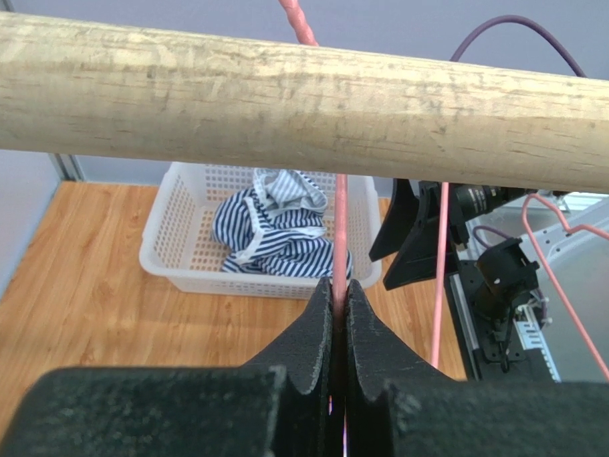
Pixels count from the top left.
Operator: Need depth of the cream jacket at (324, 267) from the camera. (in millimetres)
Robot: Not in this picture
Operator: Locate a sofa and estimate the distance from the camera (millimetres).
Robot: Can't see any sofa
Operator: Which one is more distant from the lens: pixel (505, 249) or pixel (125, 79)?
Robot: pixel (505, 249)
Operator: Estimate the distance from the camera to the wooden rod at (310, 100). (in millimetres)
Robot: 90
